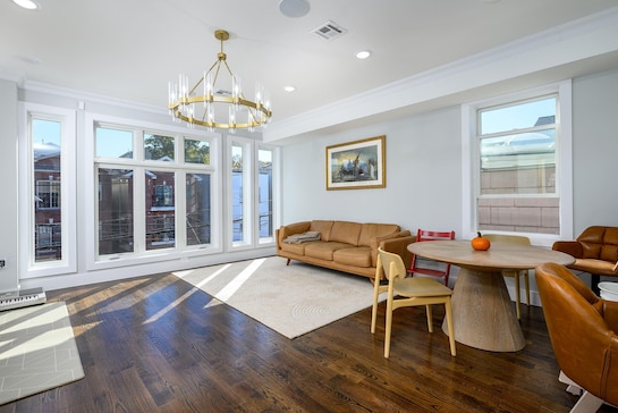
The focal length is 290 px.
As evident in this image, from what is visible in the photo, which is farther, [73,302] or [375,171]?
[375,171]

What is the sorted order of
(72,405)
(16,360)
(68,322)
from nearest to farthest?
(72,405), (16,360), (68,322)

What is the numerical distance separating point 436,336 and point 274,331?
1.46 m

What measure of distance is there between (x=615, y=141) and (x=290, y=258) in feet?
14.5

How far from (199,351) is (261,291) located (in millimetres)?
1569

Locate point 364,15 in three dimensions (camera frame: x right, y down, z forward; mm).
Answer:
(478, -1661, 2516)

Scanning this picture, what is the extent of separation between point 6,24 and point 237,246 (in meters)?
4.45

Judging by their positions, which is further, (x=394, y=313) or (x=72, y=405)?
(x=394, y=313)

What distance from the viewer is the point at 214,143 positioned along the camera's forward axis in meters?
5.70

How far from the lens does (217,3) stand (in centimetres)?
232

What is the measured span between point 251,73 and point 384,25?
171 cm

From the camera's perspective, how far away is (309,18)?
2.54 metres

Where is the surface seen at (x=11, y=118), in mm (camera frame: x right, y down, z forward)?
(-3731, -1104, 3530)

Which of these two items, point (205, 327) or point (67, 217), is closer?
point (205, 327)

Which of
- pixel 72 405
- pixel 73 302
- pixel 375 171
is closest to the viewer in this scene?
pixel 72 405

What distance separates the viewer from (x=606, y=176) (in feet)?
9.89

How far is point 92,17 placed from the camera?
2.46 m

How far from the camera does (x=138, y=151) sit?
15.9ft

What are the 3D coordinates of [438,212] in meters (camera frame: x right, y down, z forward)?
(1.86, 0.09, 4.27)

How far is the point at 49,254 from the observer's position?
4.14 metres

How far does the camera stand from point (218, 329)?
110 inches

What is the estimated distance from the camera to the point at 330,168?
18.9 ft

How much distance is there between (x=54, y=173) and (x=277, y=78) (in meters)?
3.53
